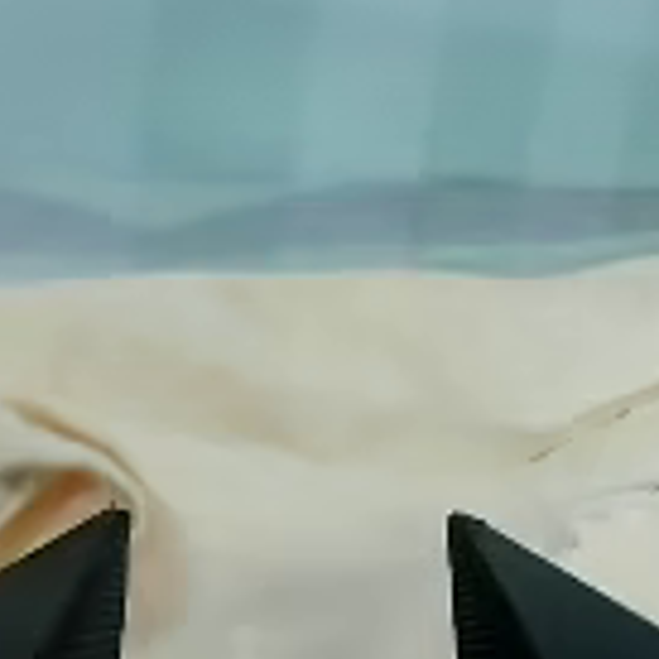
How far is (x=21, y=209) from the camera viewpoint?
216 millimetres

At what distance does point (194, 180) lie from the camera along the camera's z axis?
0.785 ft

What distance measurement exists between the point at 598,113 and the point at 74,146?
159mm

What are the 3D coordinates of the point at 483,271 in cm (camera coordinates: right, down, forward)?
(4.0, -1.5, 30.5)

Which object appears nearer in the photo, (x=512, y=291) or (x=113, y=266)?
(x=113, y=266)

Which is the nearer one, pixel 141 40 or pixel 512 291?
pixel 141 40

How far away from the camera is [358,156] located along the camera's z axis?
0.875 feet

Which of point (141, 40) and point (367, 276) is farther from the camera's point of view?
point (367, 276)

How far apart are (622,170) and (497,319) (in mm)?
60

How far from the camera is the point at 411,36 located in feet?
0.877

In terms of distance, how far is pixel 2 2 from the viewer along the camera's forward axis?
204mm

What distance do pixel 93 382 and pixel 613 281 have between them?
17.2cm

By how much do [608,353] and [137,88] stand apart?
7.27 inches

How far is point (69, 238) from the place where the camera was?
22.4cm

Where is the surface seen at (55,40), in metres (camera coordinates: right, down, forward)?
(-0.050, -0.053, 0.212)

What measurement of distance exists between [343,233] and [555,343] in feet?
0.306

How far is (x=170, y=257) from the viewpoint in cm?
24.0

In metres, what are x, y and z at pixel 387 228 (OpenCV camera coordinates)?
(0.014, -0.024, 0.278)

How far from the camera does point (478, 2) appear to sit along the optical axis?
0.278 m

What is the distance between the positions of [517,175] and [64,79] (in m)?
0.132

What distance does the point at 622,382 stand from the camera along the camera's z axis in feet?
1.188
